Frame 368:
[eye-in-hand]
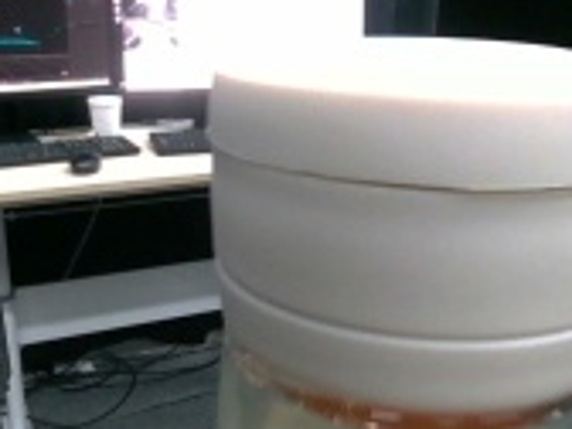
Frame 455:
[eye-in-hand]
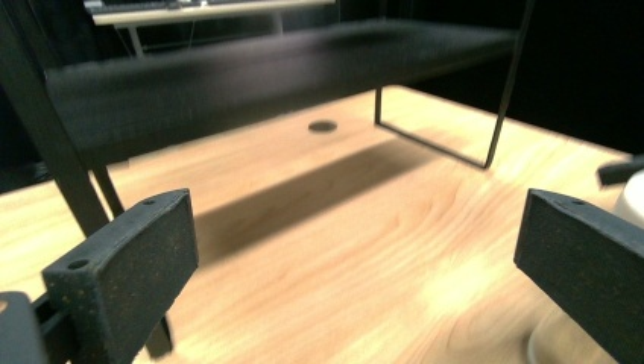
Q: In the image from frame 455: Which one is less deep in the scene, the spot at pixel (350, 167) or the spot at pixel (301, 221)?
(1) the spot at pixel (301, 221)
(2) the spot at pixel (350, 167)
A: (1) the spot at pixel (301, 221)
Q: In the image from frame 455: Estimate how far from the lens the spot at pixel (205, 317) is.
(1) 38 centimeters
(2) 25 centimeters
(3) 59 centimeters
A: (2) 25 centimeters
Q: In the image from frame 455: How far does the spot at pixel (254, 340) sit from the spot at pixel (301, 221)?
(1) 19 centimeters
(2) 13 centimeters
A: (2) 13 centimeters
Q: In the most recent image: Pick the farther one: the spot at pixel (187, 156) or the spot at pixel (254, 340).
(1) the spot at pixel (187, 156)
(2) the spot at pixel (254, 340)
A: (1) the spot at pixel (187, 156)
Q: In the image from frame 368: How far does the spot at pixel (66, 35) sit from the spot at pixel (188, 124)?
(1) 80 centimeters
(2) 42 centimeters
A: (2) 42 centimeters
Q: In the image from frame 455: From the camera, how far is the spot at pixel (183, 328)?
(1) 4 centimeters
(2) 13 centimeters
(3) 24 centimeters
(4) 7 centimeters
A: (3) 24 centimeters
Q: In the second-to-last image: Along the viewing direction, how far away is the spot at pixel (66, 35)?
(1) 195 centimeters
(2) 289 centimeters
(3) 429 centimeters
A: (1) 195 centimeters
